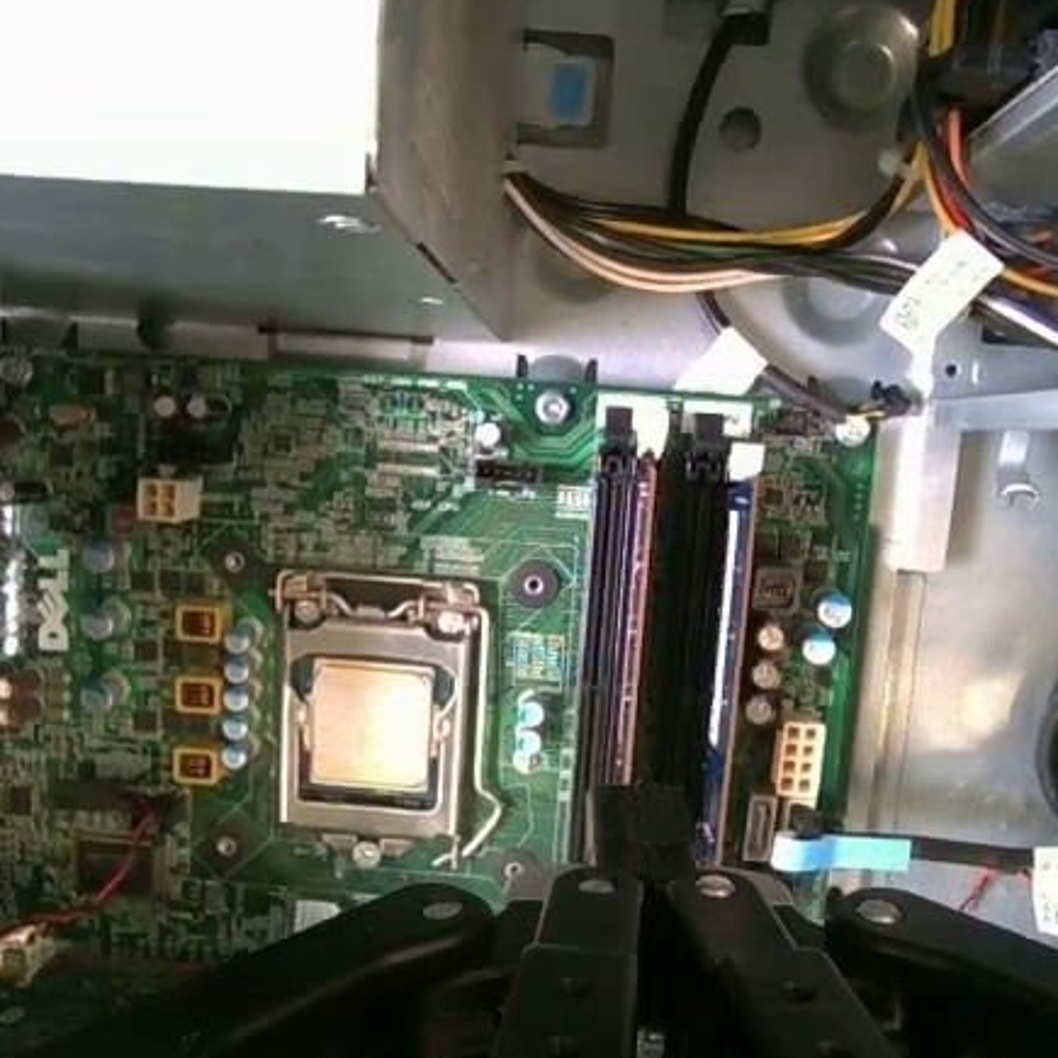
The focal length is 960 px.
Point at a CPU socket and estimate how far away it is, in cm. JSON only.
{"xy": [383, 653], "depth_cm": 23.5}
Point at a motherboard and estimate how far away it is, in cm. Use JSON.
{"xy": [346, 623], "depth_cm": 23.5}
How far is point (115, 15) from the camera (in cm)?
8.7
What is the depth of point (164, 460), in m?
0.233
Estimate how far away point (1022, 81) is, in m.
0.163
